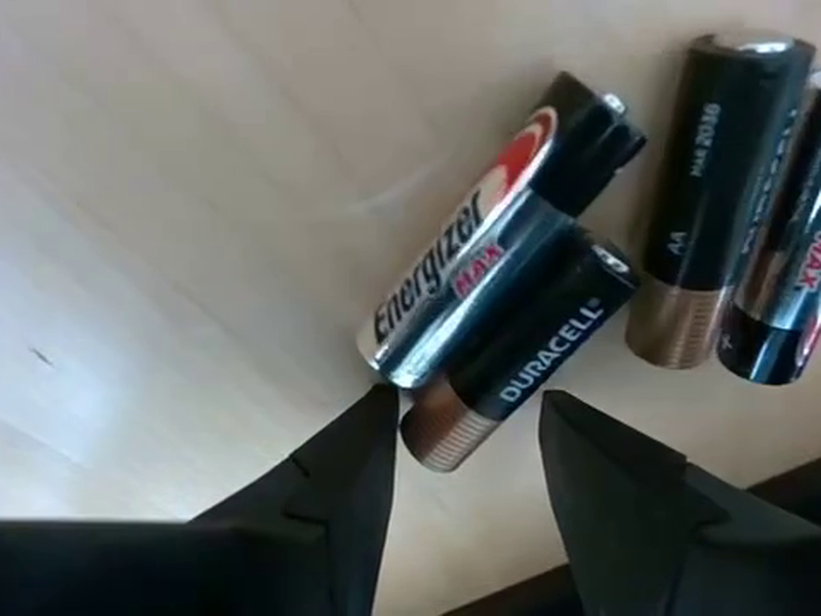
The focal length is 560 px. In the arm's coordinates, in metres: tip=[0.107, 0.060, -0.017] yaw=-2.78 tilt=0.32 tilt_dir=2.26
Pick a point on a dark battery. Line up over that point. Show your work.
Dark battery: pixel (748, 65)
Spot straight below the gripper: (473, 404)
Offset right in the image ~ 0.030 m
Offset up in the image ~ 0.063 m
Image right, in the arm's axes = (cos(yaw), sin(yaw)) = (cos(-2.78), sin(-2.78)) = (-0.935, -0.354)
Image up, in the arm's axes = (-sin(yaw), cos(yaw)) = (0.354, -0.935)
Move = offset right * image right + offset up * image up = 0.030 * (-0.935, -0.354) + 0.063 * (0.354, -0.935) = (-0.006, -0.070) m
Target = tip + move = (0.107, 0.060) + (-0.006, -0.070) = (0.101, -0.010) m
Length of the move = sqrt((-0.006)**2 + (-0.070)**2) = 0.070 m
Already lined up (within 0.02 m)? 0.070 >= 0.02, so no
